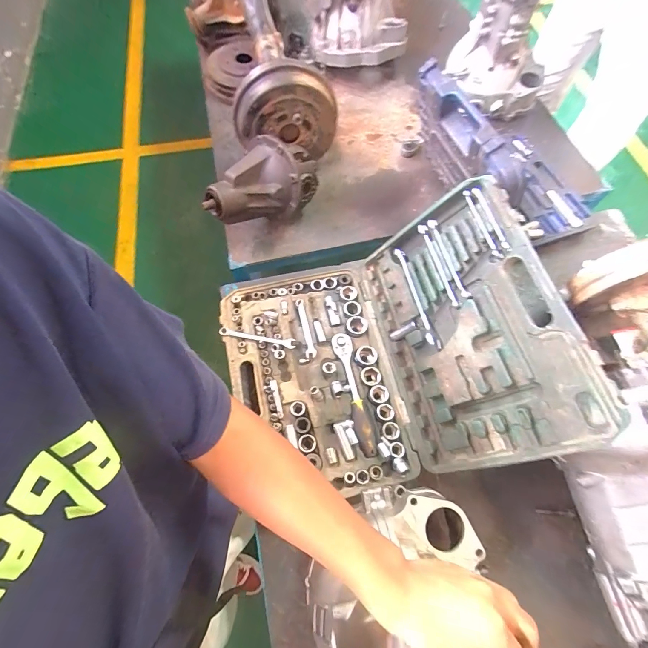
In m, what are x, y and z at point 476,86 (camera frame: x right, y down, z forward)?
(0.460, -0.715, 0.996)

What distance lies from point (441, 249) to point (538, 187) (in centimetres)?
50.7

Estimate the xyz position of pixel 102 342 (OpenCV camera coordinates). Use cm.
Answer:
(-15.4, 1.3, 22.9)

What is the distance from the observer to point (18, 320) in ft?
0.621

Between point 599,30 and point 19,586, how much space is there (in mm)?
1849

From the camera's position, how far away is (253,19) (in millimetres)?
1086

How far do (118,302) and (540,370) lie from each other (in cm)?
55.8

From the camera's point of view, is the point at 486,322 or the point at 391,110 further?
the point at 391,110

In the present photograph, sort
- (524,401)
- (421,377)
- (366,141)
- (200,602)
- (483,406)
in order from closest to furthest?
(200,602)
(524,401)
(483,406)
(421,377)
(366,141)

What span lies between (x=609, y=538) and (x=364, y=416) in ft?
1.409

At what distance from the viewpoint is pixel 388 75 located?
115.7cm

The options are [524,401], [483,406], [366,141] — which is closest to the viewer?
[524,401]

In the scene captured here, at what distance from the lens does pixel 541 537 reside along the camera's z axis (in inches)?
25.32

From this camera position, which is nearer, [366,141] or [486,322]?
[486,322]

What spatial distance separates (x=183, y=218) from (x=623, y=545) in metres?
2.346

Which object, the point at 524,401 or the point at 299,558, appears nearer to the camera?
the point at 524,401

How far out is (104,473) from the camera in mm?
233

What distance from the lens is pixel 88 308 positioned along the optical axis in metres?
0.225

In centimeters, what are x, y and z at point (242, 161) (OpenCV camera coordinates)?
(-18.9, -37.9, 77.0)

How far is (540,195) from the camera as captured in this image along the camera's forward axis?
90.8 cm

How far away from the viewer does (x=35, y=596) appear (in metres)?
0.213

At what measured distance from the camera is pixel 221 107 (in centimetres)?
110.8

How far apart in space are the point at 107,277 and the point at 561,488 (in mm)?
819
